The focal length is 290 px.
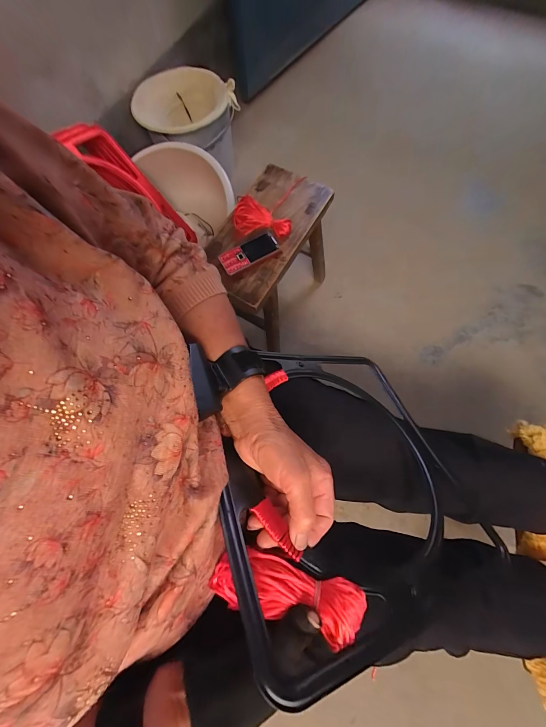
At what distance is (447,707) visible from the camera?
0.64 meters

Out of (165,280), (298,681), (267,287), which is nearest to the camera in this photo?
(298,681)

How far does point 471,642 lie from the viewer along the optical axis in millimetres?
377

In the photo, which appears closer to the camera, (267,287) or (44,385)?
(44,385)

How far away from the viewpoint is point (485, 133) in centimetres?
125.8

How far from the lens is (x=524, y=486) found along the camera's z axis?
1.409ft

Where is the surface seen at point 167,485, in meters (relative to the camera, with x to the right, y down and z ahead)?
(-0.077, 0.089, 0.214)

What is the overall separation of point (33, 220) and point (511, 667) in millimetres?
1072

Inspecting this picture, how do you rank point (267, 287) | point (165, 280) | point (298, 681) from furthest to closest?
point (267, 287), point (165, 280), point (298, 681)

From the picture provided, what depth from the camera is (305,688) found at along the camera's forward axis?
19.5cm

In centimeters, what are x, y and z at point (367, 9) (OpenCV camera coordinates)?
(56.6, -212.1, 176.0)

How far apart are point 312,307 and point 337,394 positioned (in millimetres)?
654

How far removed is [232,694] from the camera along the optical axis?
22.9 cm

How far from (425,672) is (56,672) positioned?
838 mm

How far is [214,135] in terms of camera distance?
95.0 cm

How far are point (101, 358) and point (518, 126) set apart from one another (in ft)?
5.89

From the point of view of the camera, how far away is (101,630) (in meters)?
0.18

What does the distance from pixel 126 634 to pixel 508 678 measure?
0.88 metres

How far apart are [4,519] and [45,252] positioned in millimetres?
154

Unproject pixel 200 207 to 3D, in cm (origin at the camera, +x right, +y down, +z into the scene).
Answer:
(-23.4, -50.2, 94.4)

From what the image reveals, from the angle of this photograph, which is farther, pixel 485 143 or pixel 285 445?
pixel 485 143

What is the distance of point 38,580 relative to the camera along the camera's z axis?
0.15 meters

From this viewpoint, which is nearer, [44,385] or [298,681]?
[44,385]
